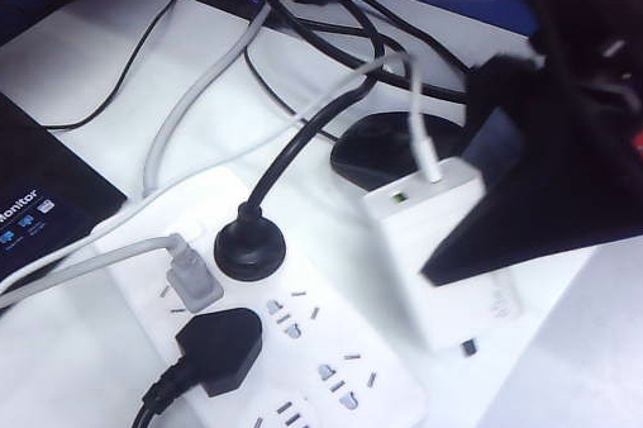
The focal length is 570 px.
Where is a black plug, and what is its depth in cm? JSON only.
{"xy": [220, 342], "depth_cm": 25.6}
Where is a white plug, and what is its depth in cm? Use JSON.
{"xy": [414, 213], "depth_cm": 22.4}
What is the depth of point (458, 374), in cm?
29.3
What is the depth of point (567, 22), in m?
0.202
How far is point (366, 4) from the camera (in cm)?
61.1
